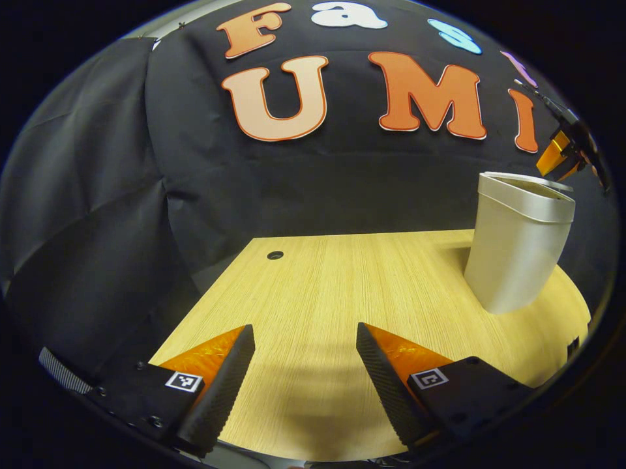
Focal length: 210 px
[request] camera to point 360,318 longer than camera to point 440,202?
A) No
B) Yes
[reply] A
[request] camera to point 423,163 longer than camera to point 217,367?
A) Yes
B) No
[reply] A
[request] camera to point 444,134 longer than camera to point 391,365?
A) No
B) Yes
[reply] B
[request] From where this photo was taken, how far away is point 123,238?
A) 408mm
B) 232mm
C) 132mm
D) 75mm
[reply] A
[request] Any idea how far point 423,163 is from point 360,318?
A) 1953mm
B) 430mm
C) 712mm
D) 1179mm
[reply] B
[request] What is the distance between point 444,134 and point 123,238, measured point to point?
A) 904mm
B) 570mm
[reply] A
